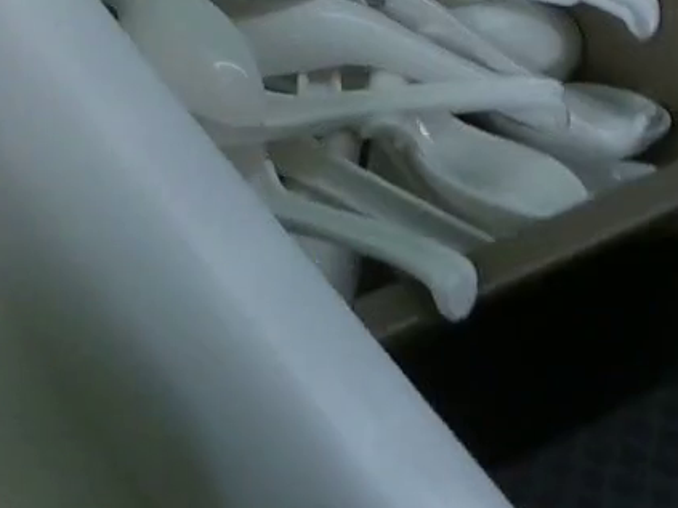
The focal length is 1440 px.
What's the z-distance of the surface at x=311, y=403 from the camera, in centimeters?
31.0 centimeters.
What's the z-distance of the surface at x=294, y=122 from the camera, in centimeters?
48.9 centimeters.
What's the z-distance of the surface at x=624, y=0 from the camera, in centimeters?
55.1 centimeters.
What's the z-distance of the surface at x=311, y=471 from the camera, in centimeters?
32.1 centimeters.
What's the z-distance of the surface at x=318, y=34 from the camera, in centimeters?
52.3 centimeters.
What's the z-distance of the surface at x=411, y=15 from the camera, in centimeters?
53.9 centimeters.
